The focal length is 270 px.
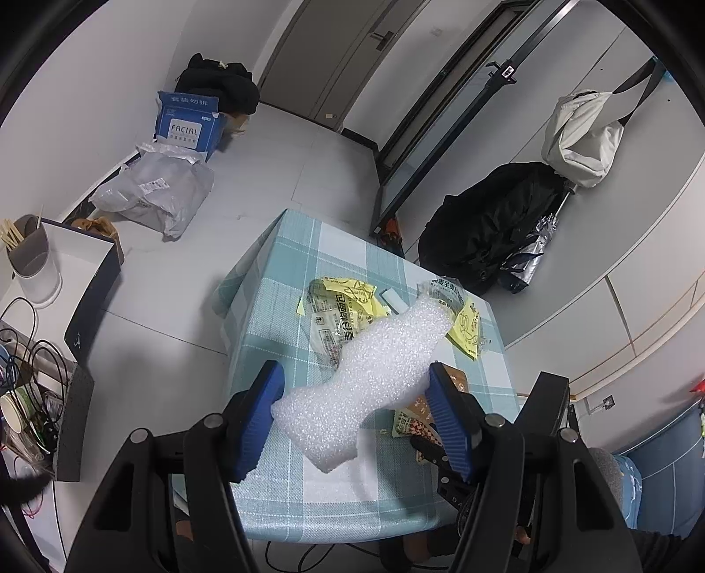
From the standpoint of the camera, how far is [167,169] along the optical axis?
676 mm

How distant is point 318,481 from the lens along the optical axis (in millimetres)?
189

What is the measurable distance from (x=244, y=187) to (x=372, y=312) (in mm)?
1002

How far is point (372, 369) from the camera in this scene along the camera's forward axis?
0.11 metres

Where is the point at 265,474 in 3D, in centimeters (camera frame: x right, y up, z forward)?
(-6.7, -13.5, 17.2)

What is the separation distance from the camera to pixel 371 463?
22.3 centimetres

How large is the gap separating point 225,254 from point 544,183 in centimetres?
92.4

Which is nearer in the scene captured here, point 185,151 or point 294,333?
point 294,333

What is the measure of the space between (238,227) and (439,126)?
1094mm

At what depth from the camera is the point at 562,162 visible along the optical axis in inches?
15.65

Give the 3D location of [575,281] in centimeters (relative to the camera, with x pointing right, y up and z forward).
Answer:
(50.6, 4.4, 46.0)

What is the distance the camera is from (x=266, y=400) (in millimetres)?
91

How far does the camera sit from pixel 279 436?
197 mm

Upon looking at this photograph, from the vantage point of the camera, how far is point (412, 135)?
1692 millimetres

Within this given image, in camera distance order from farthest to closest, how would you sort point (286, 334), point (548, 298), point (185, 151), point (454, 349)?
point (185, 151) > point (548, 298) > point (454, 349) > point (286, 334)

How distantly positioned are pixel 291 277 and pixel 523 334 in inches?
22.20

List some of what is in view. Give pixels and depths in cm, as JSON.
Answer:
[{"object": "teal checked table", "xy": [273, 264], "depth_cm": 29.8}, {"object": "blue carton", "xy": [189, 123], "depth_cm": 79.4}, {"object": "grey plastic bag", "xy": [154, 194], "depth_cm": 59.3}]

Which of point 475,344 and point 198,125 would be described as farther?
point 198,125
